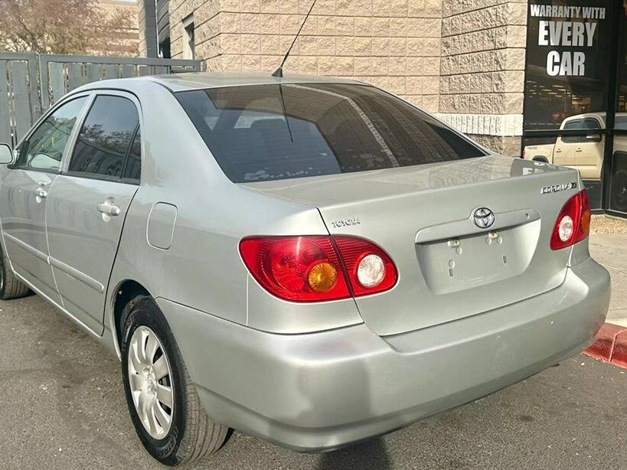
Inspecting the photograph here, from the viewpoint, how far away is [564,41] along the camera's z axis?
311 inches

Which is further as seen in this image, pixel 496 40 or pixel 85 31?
pixel 85 31

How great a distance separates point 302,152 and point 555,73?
19.1ft

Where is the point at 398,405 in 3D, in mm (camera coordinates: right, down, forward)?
(294, 590, 2490)

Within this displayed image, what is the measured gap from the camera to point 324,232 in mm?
2403

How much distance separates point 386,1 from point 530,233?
6585 millimetres

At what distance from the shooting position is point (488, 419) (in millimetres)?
3526

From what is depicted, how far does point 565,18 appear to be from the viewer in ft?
25.8

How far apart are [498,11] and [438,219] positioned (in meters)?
5.99

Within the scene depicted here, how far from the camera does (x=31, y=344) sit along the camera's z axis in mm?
4623

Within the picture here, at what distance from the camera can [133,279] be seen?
305cm

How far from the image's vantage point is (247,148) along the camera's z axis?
299 centimetres

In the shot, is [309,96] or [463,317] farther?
[309,96]

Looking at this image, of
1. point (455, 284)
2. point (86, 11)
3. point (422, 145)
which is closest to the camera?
point (455, 284)

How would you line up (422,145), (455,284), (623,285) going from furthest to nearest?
1. (623,285)
2. (422,145)
3. (455,284)

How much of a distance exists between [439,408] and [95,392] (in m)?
2.07

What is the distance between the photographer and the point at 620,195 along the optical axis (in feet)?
27.0

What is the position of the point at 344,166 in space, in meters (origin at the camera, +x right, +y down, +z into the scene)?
(0.13, -0.29, 3.01)

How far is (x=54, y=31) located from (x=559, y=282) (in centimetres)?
3567

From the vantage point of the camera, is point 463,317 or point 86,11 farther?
point 86,11

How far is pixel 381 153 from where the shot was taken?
3.22 metres

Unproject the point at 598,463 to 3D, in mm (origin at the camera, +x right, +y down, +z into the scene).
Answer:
(1227, 982, 3121)

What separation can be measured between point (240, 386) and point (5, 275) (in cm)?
349
